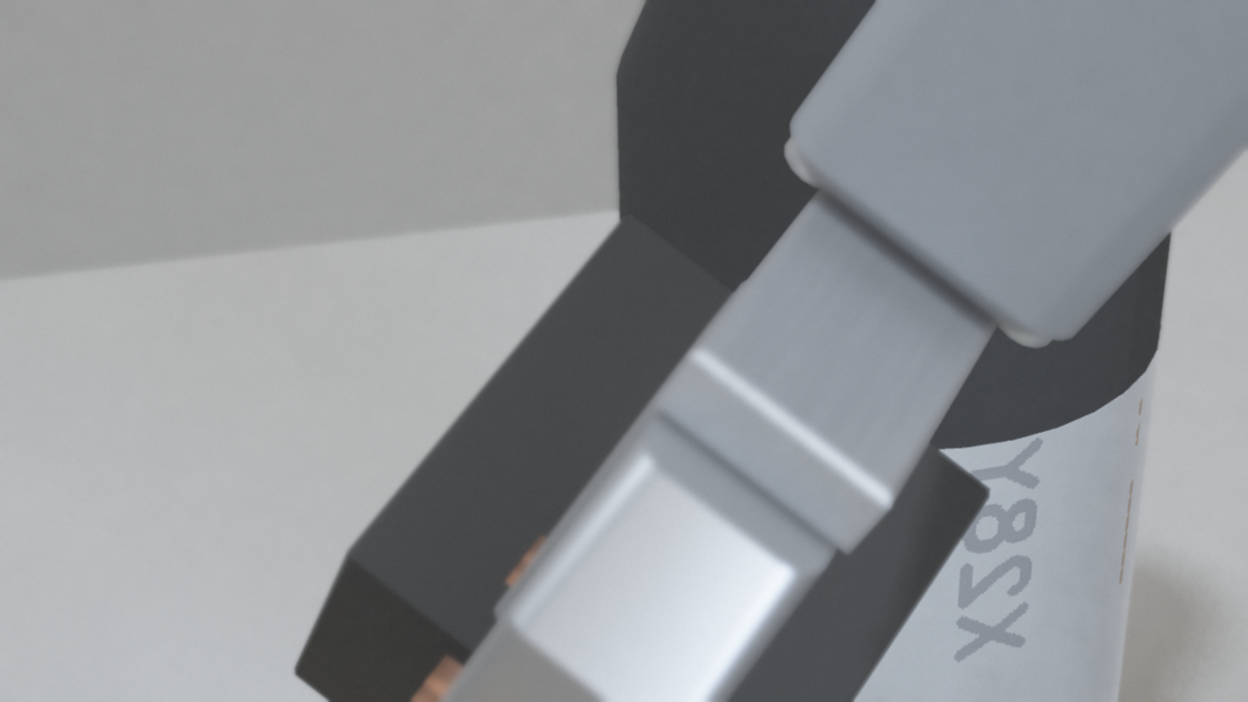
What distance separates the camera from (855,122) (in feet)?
0.486

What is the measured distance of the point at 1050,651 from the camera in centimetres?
30.9

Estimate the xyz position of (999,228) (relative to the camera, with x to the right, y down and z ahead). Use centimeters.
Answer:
(2.5, -0.8, 14.8)

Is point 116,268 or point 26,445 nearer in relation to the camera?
point 26,445

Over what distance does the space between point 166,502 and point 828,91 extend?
0.420 meters

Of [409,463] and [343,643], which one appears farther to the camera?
[409,463]

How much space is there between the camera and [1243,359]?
596 millimetres

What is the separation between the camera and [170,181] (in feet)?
9.136

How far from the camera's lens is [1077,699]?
319 millimetres

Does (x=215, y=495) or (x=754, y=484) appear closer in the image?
(x=754, y=484)

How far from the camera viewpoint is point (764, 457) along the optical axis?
0.458 ft

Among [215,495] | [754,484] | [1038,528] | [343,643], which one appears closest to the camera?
[754,484]

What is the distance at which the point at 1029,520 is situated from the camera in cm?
29.5

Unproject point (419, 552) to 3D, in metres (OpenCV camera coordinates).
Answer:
(-0.017, 0.017, 0.186)

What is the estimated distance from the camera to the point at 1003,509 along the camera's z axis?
0.958 ft

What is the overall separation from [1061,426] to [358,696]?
11.4 cm

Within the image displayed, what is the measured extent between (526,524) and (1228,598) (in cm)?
35.0

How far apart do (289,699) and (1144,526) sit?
0.671 feet

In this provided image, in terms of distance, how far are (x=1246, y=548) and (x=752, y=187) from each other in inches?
11.31

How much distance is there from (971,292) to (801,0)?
0.122 m

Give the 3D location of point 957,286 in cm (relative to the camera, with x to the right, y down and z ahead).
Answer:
(2.3, -0.4, 15.4)

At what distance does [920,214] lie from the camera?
0.491 ft

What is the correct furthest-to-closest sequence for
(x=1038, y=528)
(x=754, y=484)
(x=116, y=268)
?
(x=116, y=268)
(x=1038, y=528)
(x=754, y=484)
